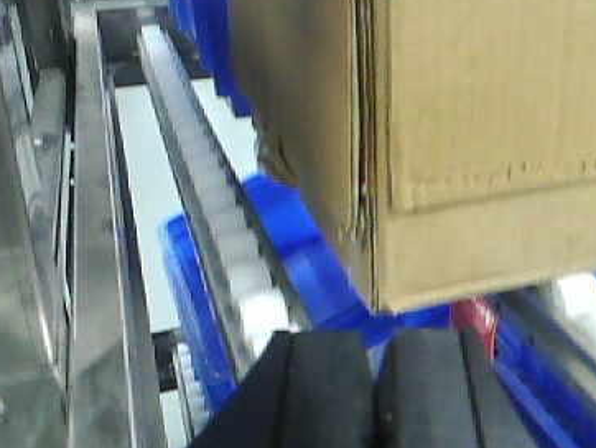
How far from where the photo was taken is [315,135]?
15.73 inches

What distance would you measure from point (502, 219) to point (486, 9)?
0.333ft

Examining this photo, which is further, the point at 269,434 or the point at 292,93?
the point at 292,93

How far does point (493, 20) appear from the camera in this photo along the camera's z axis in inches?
12.42

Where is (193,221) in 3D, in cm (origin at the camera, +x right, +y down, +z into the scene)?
(-6.5, -0.2, 51.4)

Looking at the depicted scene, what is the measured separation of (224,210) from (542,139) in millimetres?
225

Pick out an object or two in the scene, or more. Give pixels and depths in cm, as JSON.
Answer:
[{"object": "box", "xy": [593, 73], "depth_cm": 34.3}]

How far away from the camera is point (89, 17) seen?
3.147ft

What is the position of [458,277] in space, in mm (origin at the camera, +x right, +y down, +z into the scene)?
(74, 25, 375)

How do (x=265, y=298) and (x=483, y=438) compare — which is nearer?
(x=483, y=438)

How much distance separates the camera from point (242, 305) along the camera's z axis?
411mm

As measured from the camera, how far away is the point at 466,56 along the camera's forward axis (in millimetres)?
318

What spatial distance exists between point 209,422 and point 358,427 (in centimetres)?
1.6

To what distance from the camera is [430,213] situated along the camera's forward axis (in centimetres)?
35.3

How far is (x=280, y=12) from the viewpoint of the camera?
1.415 ft

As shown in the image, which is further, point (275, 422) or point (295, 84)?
point (295, 84)

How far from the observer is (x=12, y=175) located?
0.26m

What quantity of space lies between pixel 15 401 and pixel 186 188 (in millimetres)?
273
